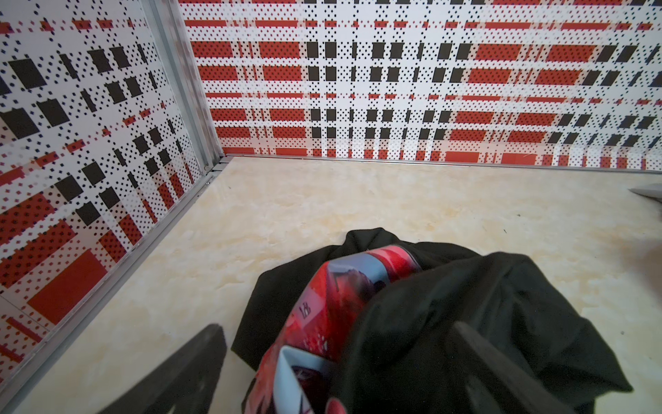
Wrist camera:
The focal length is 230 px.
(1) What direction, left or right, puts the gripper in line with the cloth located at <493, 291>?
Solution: I'm going with right.
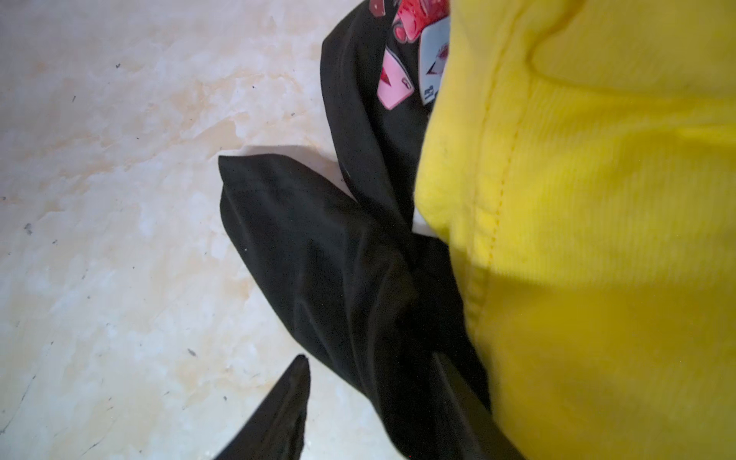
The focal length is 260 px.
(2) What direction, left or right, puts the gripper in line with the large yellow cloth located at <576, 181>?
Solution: I'm going with right.
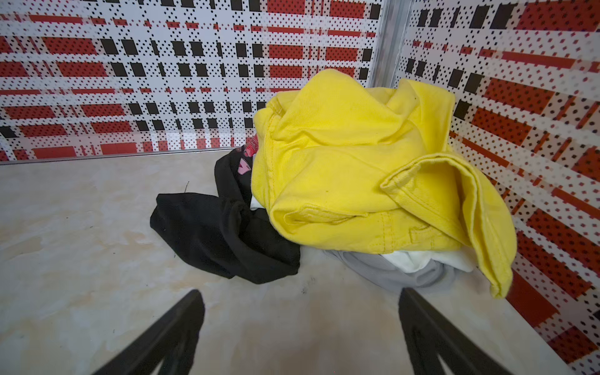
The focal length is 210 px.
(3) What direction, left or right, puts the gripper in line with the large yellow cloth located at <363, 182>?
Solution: I'm going with right.
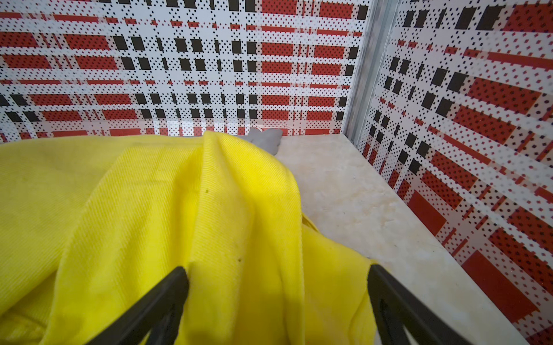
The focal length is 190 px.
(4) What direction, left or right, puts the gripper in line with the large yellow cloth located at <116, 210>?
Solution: I'm going with left.
